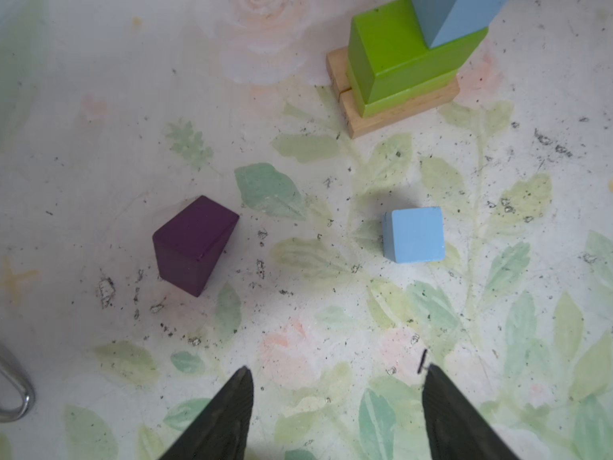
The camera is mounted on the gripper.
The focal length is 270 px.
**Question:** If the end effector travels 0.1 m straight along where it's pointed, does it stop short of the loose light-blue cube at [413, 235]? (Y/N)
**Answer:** N

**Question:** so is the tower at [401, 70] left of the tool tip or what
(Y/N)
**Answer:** N

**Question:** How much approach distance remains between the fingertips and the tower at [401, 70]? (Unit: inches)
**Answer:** 3.5 in

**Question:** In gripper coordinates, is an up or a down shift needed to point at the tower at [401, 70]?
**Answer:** up

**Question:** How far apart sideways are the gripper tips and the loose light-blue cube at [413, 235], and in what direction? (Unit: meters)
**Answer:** right: 0.044 m

